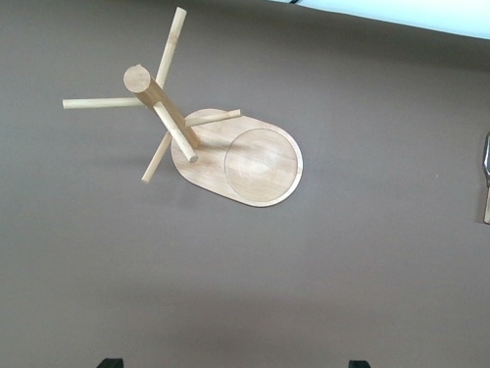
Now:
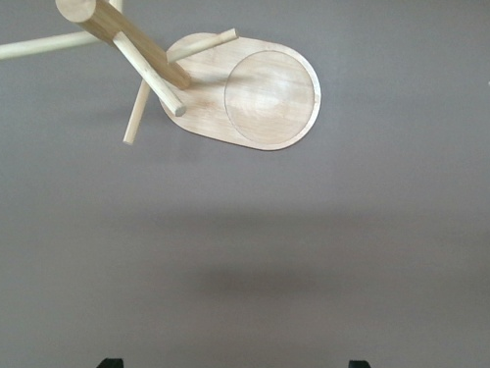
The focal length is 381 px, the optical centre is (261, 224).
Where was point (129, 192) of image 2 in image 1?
[133, 227]
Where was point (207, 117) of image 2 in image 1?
[208, 173]
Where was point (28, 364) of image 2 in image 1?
out of view
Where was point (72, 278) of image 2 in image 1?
[66, 296]
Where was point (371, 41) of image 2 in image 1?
[346, 132]
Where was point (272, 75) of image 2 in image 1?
[265, 147]
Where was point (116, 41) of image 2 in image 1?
[155, 107]
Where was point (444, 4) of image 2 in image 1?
[403, 113]
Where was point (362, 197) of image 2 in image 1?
[329, 255]
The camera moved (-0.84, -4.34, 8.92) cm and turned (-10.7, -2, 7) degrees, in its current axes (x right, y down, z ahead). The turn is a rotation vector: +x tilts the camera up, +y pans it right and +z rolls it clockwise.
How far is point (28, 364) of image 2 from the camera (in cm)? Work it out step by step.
Same point in image 1: out of view, so can't triangulate
Estimated depth ≈ 59.5 cm
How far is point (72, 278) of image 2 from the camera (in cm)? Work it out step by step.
Same point in image 1: (66, 296)
Lens distortion: small
With the camera's turn undone = (66, 296) rotated by (10.7, 2, -7) degrees = (92, 245)
Parallax in y = 245 - 278 = -33 px
Pixels from centre = 245 - 224 = 21 px
Depth = (focal length · move down - pixels from centre · move ahead) / parallax = (381 · (-4.34) - 21 · 8.92) / (-33) = (-1653.54 - 187.32) / (-33) = -1840.86 / (-33) = 55.8 cm
